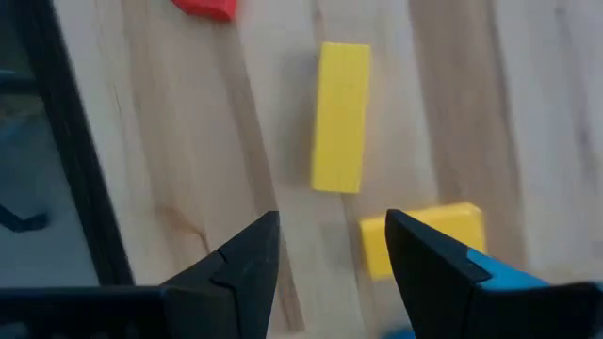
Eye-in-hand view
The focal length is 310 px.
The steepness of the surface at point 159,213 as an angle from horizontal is 0 degrees.
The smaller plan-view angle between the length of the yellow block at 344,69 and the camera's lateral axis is 86 degrees.
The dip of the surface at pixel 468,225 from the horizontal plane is 10 degrees.
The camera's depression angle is 82 degrees.
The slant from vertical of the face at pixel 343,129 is 89 degrees.
